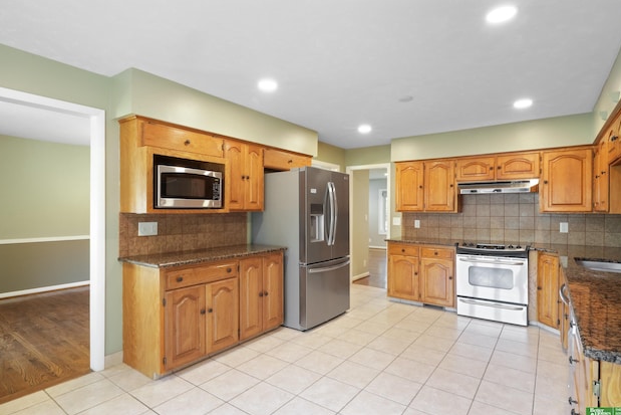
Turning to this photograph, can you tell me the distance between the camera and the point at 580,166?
3765 millimetres

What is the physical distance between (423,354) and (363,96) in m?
2.51

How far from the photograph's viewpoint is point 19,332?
142 inches

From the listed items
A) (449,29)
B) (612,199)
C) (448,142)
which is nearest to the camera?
(449,29)

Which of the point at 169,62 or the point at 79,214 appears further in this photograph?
the point at 79,214

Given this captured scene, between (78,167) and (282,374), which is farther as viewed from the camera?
(78,167)

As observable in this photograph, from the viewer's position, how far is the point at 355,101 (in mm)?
3478

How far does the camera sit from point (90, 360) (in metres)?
2.78

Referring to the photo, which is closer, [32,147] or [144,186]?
[144,186]

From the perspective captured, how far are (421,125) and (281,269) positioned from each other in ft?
8.46

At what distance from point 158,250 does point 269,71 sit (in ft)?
6.20

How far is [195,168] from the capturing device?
3.05 meters

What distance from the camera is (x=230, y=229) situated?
12.6ft

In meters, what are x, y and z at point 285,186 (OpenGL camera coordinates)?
(-0.28, 0.24, -3.73)

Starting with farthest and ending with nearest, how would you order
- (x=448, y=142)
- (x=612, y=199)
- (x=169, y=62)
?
(x=448, y=142)
(x=612, y=199)
(x=169, y=62)

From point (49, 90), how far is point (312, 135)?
9.68ft

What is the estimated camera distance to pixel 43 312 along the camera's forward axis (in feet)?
14.1

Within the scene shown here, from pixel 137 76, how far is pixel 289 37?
54.1 inches

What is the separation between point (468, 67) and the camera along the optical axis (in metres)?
2.63

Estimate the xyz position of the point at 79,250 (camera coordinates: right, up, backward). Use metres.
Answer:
(-3.93, -0.73, -5.71)

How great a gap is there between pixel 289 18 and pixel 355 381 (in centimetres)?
257

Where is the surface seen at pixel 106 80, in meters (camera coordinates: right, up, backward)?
(-1.74, 1.08, -2.85)

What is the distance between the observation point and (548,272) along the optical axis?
144 inches
